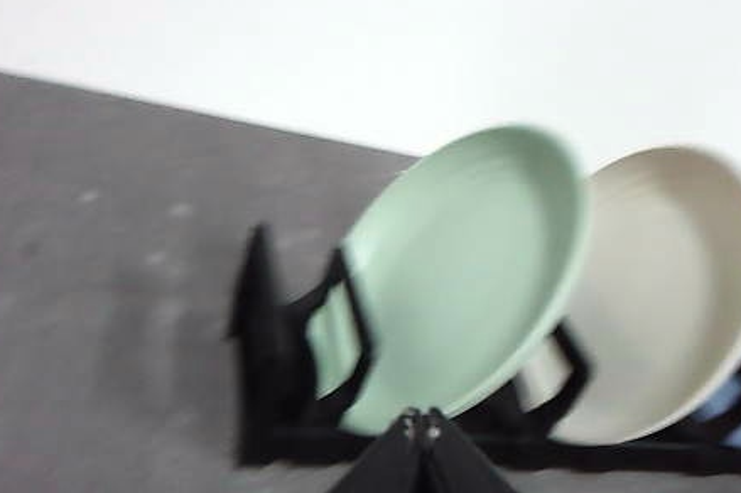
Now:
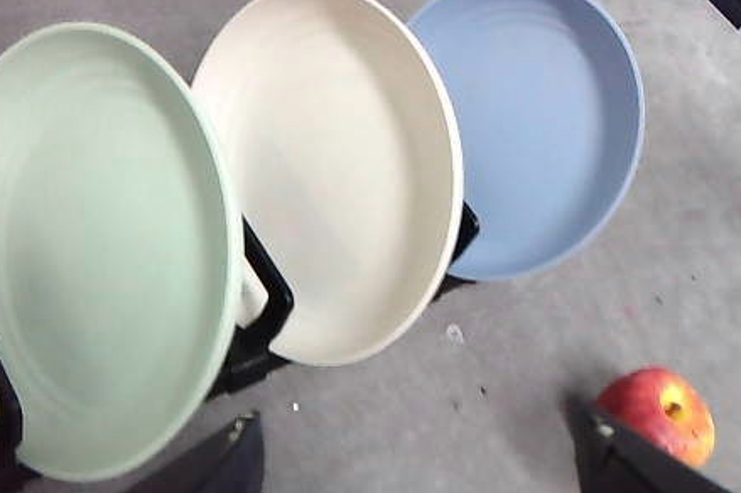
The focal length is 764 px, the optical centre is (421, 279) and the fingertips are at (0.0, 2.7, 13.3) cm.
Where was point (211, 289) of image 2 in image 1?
[535, 307]
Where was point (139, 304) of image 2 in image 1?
[476, 321]
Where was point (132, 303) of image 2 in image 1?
[471, 320]
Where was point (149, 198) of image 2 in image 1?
[507, 248]
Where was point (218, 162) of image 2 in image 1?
[580, 220]
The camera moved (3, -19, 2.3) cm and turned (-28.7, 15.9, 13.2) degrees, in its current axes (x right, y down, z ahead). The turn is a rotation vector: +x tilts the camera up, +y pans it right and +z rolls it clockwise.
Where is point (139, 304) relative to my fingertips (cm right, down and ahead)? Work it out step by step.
In image 1: (476, 321)
Lens distortion: small
Without the rotation = (476, 321) rotated by (28.7, -15.9, -13.2) degrees = (213, -78)
Parallax in y = -78 - 304 = -382 px
Pixels from centre = -78 - 279 = -357 px
Depth = (focal length * move down - pixels from centre * move ahead) / parallax = (764 * (-19) - (-357) * 2.3) / (-382) = (-14516 - (-821.1)) / (-382) = -13694.9 / (-382) = 35.9 cm
Right of the camera = (x - centre x) * depth / focal length = (139 - 421) * 35.9 / 764 = -13.3 cm
Down from the camera = (y - centre y) * depth / focal length = (304 - 279) * 35.9 / 764 = 1.2 cm
Offset = (right, down, depth) - fingertips = (-13.3, 1.2, 35.9) - (0.0, 2.7, 13.3) = (-13.3, -1.5, 22.6) cm
Between the fingers? no
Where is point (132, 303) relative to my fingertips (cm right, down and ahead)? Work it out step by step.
In image 1: (471, 320)
Lens distortion: small
Without the rotation = (471, 320) rotated by (28.7, -15.9, -13.2) degrees = (207, -78)
Parallax in y = -78 - 303 = -381 px
Pixels from centre = -78 - 279 = -357 px
Depth = (focal length * move down - pixels from centre * move ahead) / parallax = (764 * (-19) - (-357) * 2.3) / (-381) = (-14516 - (-821.1)) / (-381) = -13694.9 / (-381) = 35.9 cm
Right of the camera = (x - centre x) * depth / focal length = (132 - 421) * 35.9 / 764 = -13.6 cm
Down from the camera = (y - centre y) * depth / focal length = (303 - 279) * 35.9 / 764 = 1.1 cm
Offset = (right, down, depth) - fingertips = (-13.6, 1.1, 35.9) - (0.0, 2.7, 13.3) = (-13.6, -1.6, 22.6) cm
Between the fingers? no
